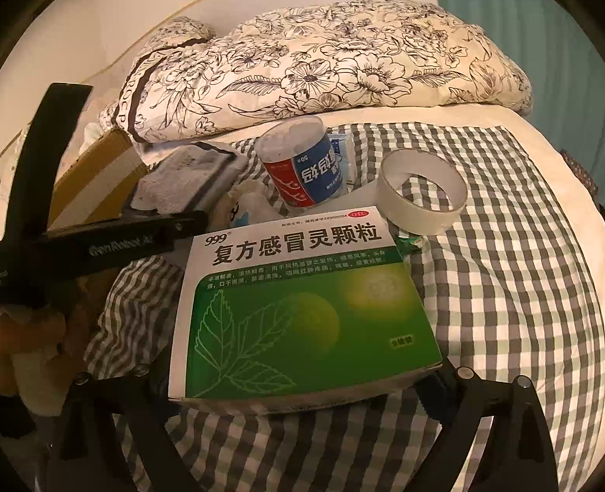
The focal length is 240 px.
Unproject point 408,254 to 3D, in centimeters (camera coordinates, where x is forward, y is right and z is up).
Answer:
(17.4, 8.3, -0.6)

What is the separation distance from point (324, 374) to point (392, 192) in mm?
146

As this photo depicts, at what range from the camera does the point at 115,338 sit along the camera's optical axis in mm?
190

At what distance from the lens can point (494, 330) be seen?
4.49 inches

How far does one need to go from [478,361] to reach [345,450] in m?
0.099

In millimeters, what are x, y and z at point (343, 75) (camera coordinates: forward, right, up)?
(337, 71, 300)

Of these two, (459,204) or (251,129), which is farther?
(251,129)

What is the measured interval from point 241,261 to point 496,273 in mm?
182

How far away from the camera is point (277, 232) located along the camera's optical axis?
10.3cm

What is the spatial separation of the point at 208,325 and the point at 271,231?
0.158ft

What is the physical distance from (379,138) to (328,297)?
263 millimetres

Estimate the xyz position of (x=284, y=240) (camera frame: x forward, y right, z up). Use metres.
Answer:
(0.100, -0.007, 0.002)

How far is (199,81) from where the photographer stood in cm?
39.4

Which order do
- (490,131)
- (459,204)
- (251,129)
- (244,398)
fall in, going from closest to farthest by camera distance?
(244,398), (459,204), (490,131), (251,129)

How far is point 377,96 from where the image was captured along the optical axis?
1.174 ft

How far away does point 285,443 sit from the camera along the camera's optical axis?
109mm

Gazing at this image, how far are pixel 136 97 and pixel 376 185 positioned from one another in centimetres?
63.0

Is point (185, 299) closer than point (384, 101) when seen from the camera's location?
Yes

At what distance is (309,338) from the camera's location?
0.073 metres

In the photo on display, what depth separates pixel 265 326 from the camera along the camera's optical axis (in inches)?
3.02

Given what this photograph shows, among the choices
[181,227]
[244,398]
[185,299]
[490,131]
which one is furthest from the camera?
[490,131]

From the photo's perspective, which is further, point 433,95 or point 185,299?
point 433,95

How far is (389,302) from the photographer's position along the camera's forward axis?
0.078m
